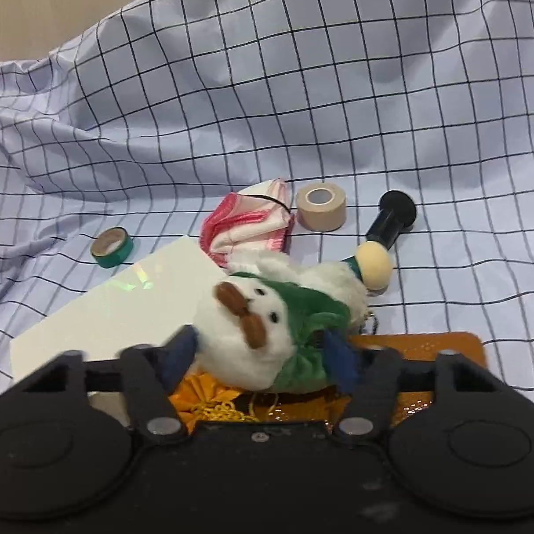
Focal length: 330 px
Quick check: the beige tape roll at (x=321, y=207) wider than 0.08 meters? No
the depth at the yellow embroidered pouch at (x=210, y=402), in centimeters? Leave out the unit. 15.1
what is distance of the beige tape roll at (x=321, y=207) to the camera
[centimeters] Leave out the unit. 29.5
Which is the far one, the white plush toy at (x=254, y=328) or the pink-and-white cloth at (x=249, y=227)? pink-and-white cloth
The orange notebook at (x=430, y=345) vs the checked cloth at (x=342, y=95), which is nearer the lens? orange notebook
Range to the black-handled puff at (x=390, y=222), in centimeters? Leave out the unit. 27.0
